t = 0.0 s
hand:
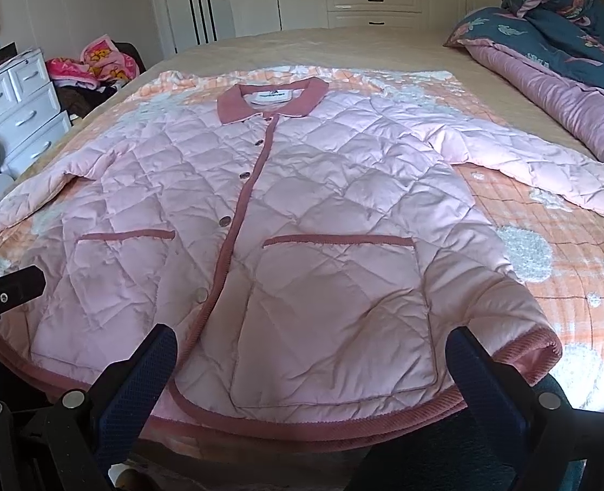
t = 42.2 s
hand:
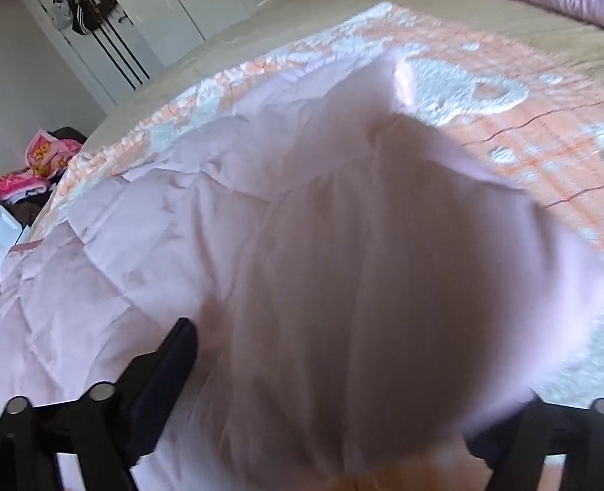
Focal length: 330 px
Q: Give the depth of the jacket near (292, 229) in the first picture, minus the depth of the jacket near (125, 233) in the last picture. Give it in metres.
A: 0.166
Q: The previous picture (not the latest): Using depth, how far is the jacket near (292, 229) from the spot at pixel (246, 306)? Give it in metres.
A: 0.098
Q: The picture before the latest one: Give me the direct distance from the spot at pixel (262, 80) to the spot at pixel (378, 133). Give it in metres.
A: 0.486
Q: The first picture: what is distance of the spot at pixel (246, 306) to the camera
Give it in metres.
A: 0.268
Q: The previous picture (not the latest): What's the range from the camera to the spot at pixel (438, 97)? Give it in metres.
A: 0.648
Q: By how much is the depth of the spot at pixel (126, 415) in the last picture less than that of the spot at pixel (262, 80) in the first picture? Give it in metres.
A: 0.743
